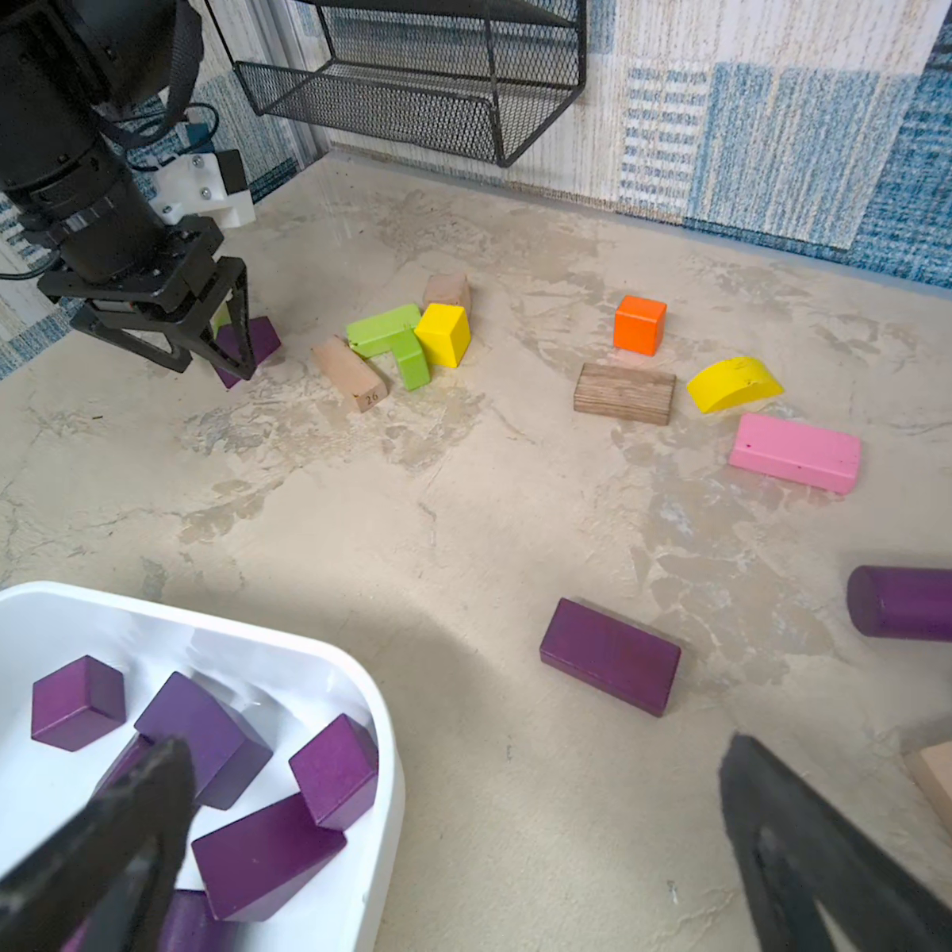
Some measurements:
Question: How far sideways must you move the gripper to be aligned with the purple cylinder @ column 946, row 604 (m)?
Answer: 0.205 m to the right to line up with the purple cylinder @ column 946, row 604.

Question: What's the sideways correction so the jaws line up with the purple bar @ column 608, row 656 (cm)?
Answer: 6.8 cm to the right, more or less.

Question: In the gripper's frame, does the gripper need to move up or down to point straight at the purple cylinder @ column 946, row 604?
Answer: In the end effector's frame, the vertical direction toward the purple cylinder @ column 946, row 604 is down.

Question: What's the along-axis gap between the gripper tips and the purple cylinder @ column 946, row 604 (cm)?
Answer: Still 11.9 cm.

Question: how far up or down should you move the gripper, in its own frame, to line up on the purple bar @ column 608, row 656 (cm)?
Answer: The up/down move of the end effector in its own frame that lines it up with the purple bar @ column 608, row 656 is 9.6 cm down.

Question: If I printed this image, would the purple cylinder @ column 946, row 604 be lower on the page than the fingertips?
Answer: No.

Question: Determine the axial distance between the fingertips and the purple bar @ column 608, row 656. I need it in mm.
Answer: Roughly 126 mm.

